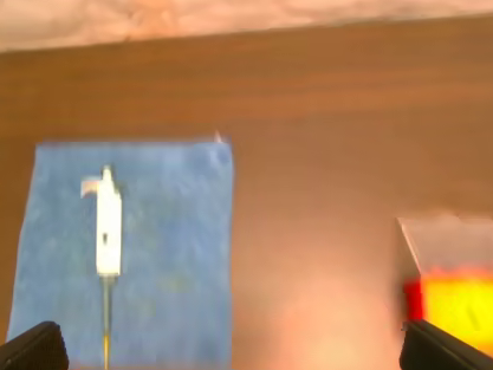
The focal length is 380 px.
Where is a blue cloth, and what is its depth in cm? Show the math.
Position in the image: (173, 177)
Edge pixels: (18, 253), (227, 257)
Size in the image = sqrt((227 - 18)^2 + (257 - 253)^2) = 209 px
True size ≈ 28.8 cm
Distance from the camera = focal length * true size / size in the image = 380 * 28.8 / 209 = 52.4 cm
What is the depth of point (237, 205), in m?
0.533
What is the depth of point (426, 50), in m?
0.583
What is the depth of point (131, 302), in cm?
50.3
